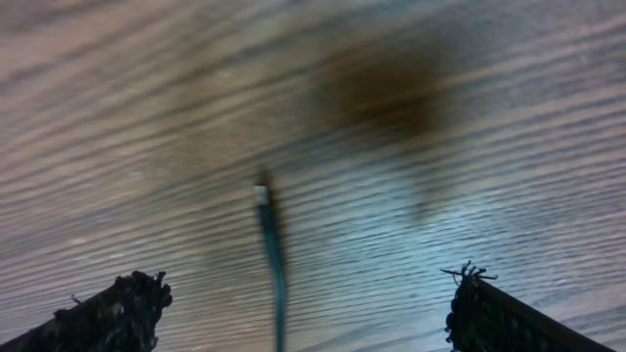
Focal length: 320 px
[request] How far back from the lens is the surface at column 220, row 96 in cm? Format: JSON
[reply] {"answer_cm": 11.4}
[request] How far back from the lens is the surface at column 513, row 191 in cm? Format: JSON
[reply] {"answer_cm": 11.2}
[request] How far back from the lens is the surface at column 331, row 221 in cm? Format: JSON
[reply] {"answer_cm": 12.8}
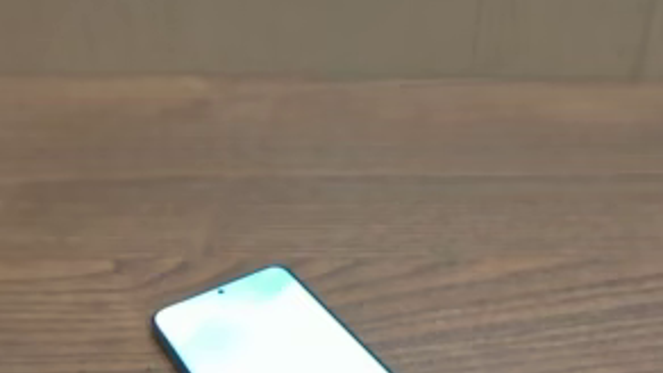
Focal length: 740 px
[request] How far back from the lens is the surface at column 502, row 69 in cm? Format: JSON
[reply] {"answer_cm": 62.7}
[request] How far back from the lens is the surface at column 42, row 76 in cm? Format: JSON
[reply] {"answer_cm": 59.8}
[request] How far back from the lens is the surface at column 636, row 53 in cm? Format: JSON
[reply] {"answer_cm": 62.5}
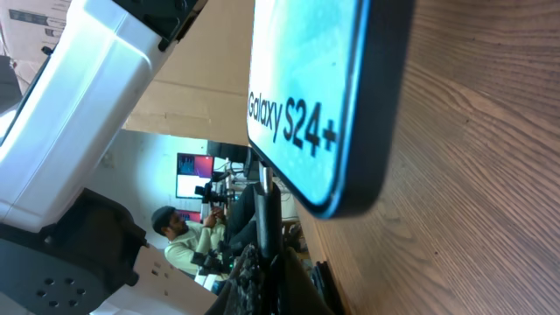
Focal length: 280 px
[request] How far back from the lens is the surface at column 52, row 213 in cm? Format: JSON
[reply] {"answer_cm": 20.9}
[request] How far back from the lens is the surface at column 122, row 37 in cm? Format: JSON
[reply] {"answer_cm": 17.1}
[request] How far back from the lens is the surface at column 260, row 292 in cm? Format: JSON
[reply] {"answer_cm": 6.3}
